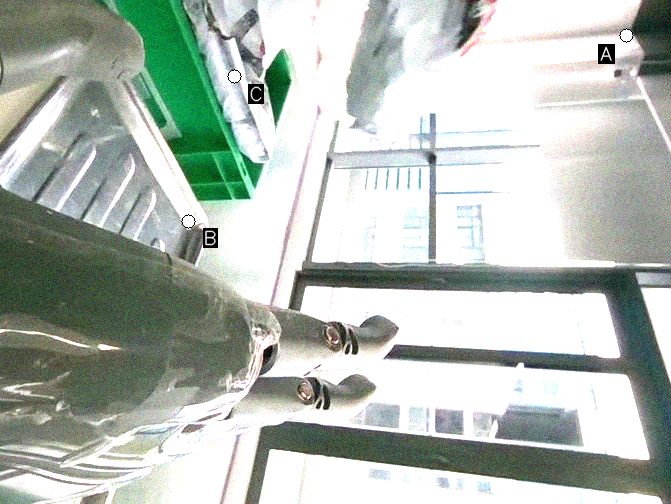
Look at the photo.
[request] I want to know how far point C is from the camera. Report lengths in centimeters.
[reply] 43.6 centimetres
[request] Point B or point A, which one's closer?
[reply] Point B
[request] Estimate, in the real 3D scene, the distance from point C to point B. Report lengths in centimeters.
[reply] 15.4 centimetres
